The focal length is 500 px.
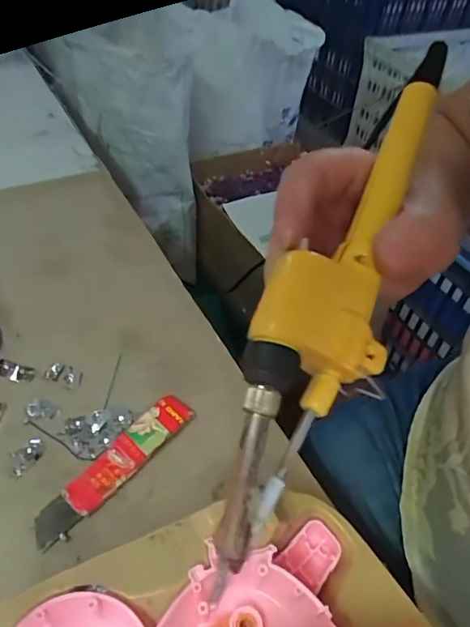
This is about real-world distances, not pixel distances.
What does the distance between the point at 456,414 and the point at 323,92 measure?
1316 millimetres

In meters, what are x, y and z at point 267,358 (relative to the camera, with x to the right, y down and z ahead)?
(0.011, 0.015, 0.163)

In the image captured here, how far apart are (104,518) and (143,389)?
0.082 metres

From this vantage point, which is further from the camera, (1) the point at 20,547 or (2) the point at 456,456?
(2) the point at 456,456

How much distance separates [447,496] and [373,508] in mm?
58

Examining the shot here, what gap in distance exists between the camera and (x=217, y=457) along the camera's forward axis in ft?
0.965

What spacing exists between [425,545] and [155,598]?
0.207 metres

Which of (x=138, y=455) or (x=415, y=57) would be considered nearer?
(x=138, y=455)

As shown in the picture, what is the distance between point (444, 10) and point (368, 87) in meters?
0.274

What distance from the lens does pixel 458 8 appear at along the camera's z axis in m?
1.414

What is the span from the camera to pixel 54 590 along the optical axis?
0.195 meters

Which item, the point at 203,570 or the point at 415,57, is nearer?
the point at 203,570

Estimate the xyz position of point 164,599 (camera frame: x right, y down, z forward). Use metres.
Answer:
(-0.028, 0.114, 0.198)

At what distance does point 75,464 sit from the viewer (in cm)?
28.2

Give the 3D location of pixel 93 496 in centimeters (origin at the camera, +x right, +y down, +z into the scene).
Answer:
(-7.6, 9.9, 26.8)

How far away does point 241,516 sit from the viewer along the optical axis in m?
0.156

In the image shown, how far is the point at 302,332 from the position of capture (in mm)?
164

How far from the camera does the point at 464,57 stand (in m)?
1.374

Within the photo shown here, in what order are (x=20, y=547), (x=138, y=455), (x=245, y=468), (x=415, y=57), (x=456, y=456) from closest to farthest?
(x=245, y=468)
(x=20, y=547)
(x=138, y=455)
(x=456, y=456)
(x=415, y=57)

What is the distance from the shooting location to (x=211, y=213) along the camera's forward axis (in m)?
0.835

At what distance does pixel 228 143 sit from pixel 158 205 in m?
0.202

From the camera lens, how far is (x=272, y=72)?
78.9cm

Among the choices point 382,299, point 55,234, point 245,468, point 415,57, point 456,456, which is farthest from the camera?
point 415,57
